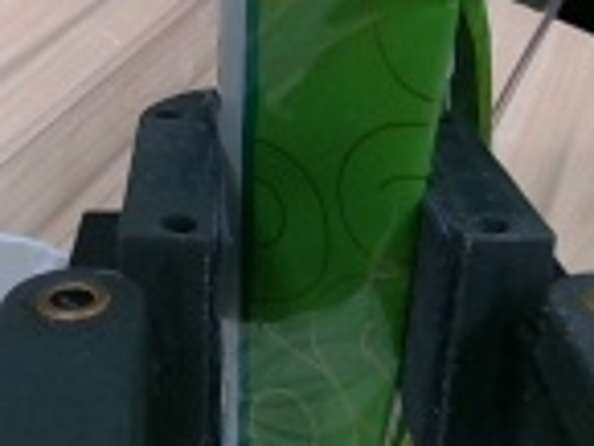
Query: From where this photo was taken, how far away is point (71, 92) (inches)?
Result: I'd say 14.1in.
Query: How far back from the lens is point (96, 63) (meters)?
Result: I'd estimate 0.374m.
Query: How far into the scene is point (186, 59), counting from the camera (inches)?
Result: I'd estimate 15.4in.
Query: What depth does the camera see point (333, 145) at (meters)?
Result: It's about 0.084m away.
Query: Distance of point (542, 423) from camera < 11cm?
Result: yes
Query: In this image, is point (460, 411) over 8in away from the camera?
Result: no
